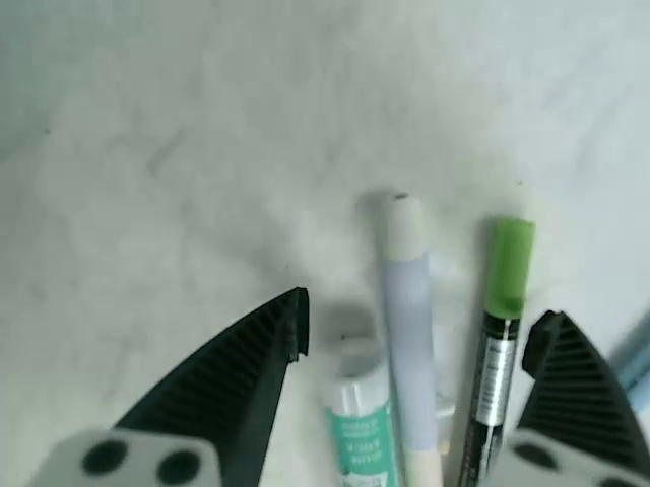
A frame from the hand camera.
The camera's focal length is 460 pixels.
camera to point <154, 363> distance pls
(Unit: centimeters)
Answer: about 14.5 cm
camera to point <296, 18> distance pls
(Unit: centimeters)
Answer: about 11.0 cm
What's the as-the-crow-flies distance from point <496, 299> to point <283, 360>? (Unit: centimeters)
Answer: about 6.3 cm
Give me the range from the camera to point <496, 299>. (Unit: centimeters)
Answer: about 13.2 cm
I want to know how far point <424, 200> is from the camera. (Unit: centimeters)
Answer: about 12.5 cm
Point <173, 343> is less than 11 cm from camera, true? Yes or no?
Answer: no
